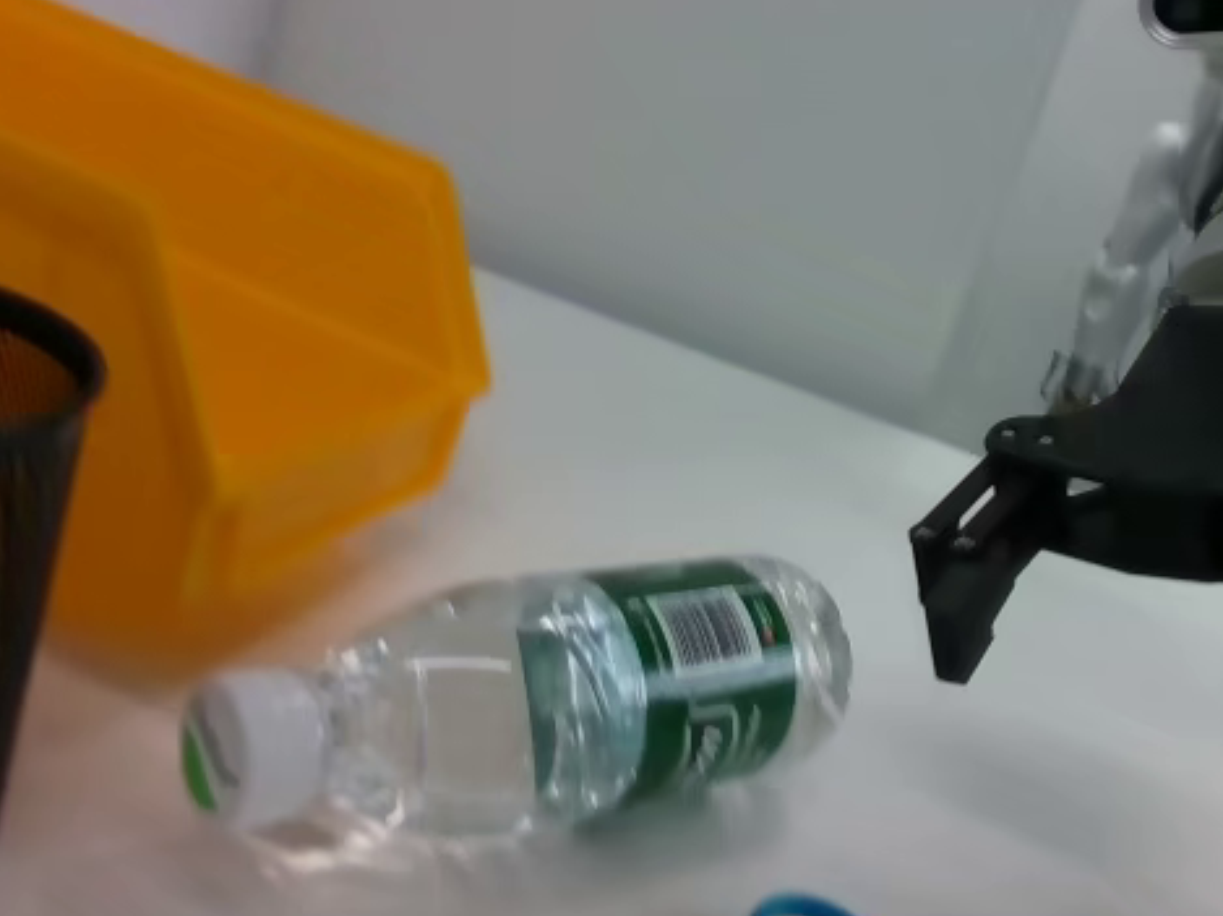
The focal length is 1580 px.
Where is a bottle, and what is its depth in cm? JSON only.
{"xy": [509, 708], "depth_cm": 36.2}
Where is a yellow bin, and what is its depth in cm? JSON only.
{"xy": [259, 262], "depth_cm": 50.5}
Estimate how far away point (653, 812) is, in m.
0.418
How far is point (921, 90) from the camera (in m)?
0.798
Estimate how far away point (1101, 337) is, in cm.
235.2
